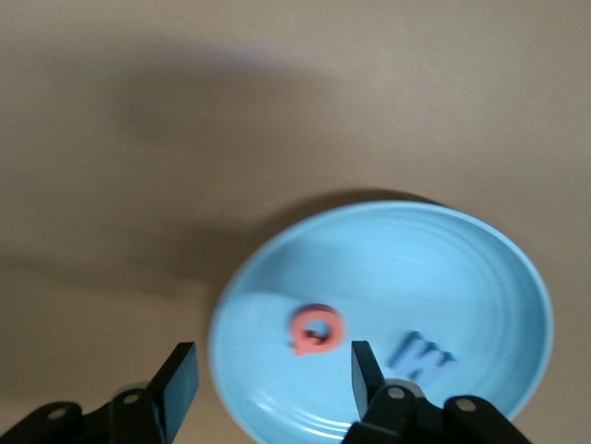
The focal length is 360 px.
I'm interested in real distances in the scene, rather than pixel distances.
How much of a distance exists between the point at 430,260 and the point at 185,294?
14.8 cm

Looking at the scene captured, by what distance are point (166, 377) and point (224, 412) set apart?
153 mm

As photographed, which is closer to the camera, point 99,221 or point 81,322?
point 99,221

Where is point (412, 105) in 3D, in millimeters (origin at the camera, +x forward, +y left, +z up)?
(181, -58, 60)

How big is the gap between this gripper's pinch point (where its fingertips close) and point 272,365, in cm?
7.1

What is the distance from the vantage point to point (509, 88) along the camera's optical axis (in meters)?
0.178

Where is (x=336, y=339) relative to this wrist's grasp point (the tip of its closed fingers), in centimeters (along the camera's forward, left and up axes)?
(5.5, -3.5, -1.2)

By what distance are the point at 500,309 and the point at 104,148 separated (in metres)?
0.242

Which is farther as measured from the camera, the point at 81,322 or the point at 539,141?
the point at 81,322

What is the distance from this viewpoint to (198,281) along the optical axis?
0.705 ft

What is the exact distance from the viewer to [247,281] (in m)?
0.192

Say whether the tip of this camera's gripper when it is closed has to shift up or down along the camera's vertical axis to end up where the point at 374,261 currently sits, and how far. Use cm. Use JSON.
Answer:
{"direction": "up", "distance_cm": 3.8}

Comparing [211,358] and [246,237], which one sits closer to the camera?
[246,237]

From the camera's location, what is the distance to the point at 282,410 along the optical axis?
0.777ft

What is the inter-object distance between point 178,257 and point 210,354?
7.2 cm

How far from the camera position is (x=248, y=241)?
8.10 inches

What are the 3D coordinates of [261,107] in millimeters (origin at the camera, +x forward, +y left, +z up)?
(181, 18, 59)

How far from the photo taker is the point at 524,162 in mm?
192

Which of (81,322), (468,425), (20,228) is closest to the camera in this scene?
(468,425)

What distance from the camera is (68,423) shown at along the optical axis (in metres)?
0.099

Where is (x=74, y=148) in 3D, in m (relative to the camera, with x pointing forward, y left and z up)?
(0.187, 0.118, 0.040)

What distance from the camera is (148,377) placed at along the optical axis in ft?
0.790

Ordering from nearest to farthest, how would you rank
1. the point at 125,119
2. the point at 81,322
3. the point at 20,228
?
the point at 125,119 < the point at 20,228 < the point at 81,322

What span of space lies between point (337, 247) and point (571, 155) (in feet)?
0.444

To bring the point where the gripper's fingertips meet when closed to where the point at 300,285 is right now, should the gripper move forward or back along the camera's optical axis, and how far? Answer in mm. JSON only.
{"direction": "forward", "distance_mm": 46}

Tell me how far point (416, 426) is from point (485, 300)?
13.7 cm

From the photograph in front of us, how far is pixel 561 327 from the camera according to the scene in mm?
230
